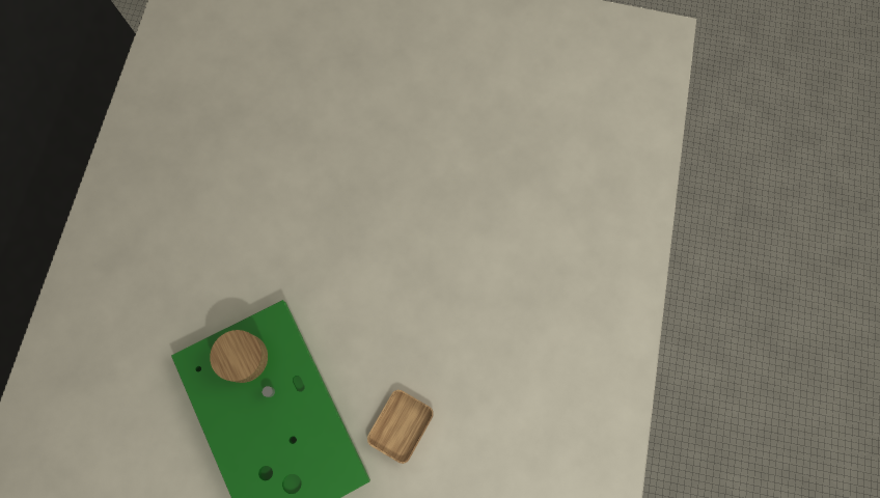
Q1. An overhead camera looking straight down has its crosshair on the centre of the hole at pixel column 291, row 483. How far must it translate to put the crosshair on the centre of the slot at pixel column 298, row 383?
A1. 10 centimetres

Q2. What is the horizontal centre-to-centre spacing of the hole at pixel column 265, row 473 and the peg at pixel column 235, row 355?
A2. 12 centimetres

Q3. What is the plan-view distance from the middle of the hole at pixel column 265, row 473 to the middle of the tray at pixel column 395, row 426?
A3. 15 centimetres

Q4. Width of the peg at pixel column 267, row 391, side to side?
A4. 1 centimetre

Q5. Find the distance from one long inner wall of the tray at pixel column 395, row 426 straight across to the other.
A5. 5 centimetres

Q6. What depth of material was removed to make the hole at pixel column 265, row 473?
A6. 1 centimetre

